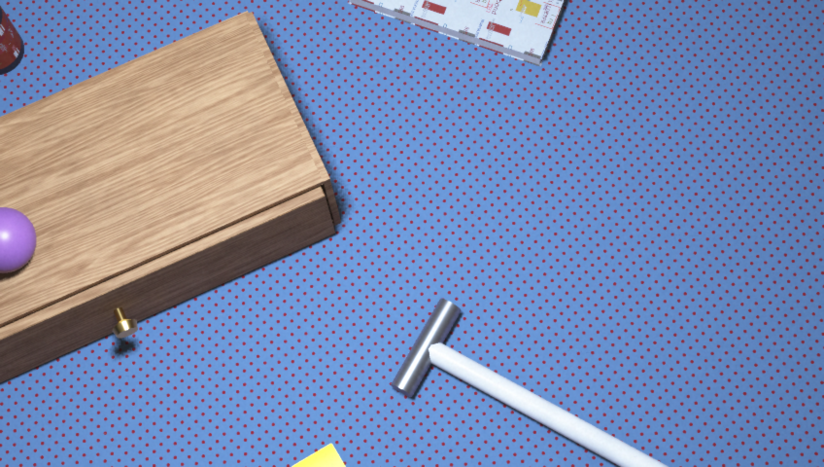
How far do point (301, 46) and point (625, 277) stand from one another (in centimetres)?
46.4

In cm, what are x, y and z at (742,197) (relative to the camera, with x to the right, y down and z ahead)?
(37.3, -4.1, 179.6)

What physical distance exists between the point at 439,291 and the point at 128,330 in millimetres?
344

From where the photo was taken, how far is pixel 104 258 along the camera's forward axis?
64.57 inches

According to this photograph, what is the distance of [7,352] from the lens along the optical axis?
1674mm

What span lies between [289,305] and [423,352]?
164 mm

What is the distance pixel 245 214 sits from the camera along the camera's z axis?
1.649 meters

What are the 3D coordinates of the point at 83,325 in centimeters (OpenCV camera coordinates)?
(-35.1, 9.8, 170.0)

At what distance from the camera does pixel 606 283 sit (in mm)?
1772

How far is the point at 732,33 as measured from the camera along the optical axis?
1.854 m

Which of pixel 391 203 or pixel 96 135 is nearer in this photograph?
pixel 96 135

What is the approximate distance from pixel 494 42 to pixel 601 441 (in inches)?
18.71

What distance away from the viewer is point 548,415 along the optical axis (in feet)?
5.596

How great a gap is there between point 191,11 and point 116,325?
41.6 centimetres

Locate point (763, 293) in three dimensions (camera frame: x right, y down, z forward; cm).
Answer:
(38.8, 6.6, 176.2)

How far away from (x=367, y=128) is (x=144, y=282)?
334mm

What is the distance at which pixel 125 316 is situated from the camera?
5.577ft

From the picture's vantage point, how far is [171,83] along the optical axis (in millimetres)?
1694

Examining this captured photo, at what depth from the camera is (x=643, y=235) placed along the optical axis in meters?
1.786
